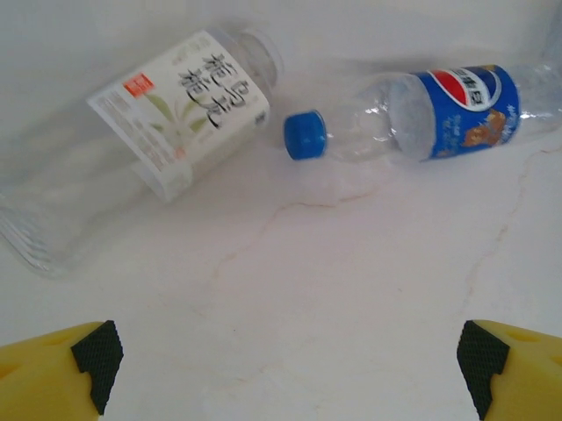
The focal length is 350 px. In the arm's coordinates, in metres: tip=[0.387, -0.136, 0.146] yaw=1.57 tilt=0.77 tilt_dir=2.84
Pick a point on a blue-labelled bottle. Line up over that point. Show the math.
Blue-labelled bottle: pixel (457, 110)
Where the gripper would land: (229, 323)
Gap right in the image: about 0.139 m
Gap up in the image: about 0.135 m
Image right, in the arm's axes = (cos(yaw), sin(yaw)) = (cos(1.57), sin(1.57)) = (0.001, 1.000)
Image up, in the arm's axes = (-sin(yaw), cos(yaw)) = (-1.000, 0.001)
Move = gap right * image right + gap up * image up = 0.139 * (0.001, 1.000) + 0.135 * (-1.000, 0.001) = (-0.135, 0.139) m
Target = tip + move = (0.387, -0.136) + (-0.135, 0.139) = (0.252, 0.003) m
Distance to move = sqrt((-0.135)^2 + 0.139^2) = 0.194 m
Lined up to begin with (within 0.02 m)? 0.194 >= 0.02, so no
